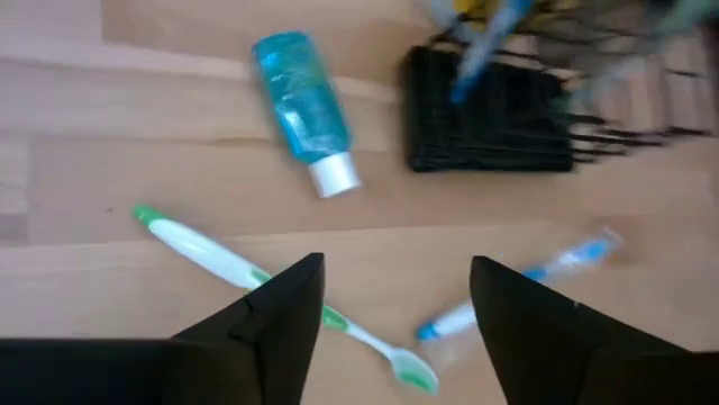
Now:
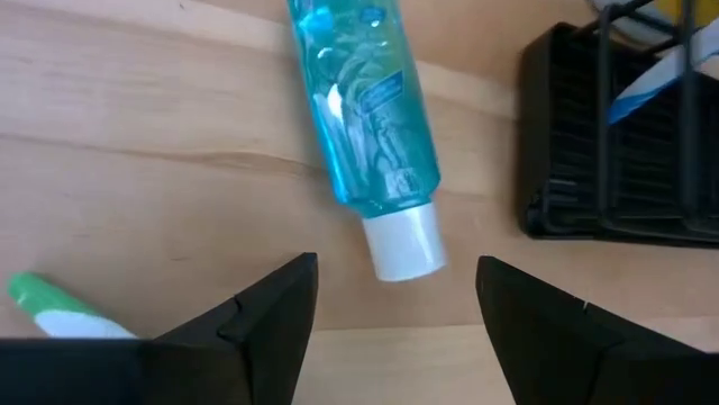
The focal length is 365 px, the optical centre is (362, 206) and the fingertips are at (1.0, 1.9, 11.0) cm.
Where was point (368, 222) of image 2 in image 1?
[311, 166]
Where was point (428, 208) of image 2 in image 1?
[345, 154]
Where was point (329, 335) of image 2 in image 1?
[297, 234]
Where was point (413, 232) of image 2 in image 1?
[336, 168]
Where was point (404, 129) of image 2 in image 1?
[326, 114]
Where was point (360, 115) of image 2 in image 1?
[301, 109]
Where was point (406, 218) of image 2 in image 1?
[331, 160]
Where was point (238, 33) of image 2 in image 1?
[227, 71]
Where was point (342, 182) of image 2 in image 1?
[295, 145]
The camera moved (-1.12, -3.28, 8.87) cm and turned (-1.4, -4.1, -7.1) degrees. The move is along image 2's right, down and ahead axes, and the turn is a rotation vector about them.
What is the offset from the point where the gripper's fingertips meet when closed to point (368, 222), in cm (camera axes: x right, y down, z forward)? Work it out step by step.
In image 1: (311, 166)
Lens distortion: small
Corrected for the turn = (311, 166) rotated by (1.4, 4.1, 7.1) degrees = (343, 153)
Shift in y = 153 − 222 = -69 px
Pixels from centre = 153 − 206 = -53 px
Depth = (focal length × move down − pixels from centre × move ahead) / shift = (365 × (-3.28) − (-53) × 8.87) / (-69) = (-1197.2 − (-470.11)) / (-69) = -727.09 / (-69) = 10.5 cm
Right of the camera = (x − centre x) × depth / focal length = (368 − 362) × 10.5 / 365 = 0.2 cm
Down from the camera = (y − centre y) × depth / focal length = (222 − 206) × 10.5 / 365 = 0.5 cm
From the fingertips = (right, down, depth) − fingertips = (0.2, 0.5, 10.5) − (1.0, 1.9, 11.0) = (-0.8, -1.4, -0.5) cm
Between the fingers? maybe
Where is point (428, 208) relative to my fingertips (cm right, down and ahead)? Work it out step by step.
In image 1: (345, 154)
Lens distortion: small
Corrected for the turn = (345, 154) rotated by (1.4, 4.1, 7.1) degrees = (378, 145)
Shift in y = 145 − 208 = -63 px
Pixels from centre = 145 − 206 = -61 px
Depth = (focal length × move down − pixels from centre × move ahead) / shift = (365 × (-3.28) − (-61) × 8.87) / (-63) = (-1197.2 − (-541.07)) / (-63) = -656.13 / (-63) = 10.4 cm
Right of the camera = (x − centre x) × depth / focal length = (428 − 362) × 10.4 / 365 = 1.9 cm
Down from the camera = (y − centre y) × depth / focal length = (208 − 206) × 10.4 / 365 = 0.1 cm
From the fingertips = (right, down, depth) − fingertips = (1.9, 0.1, 10.4) − (1.0, 1.9, 11.0) = (0.9, -1.8, -0.6) cm
Between the fingers? no
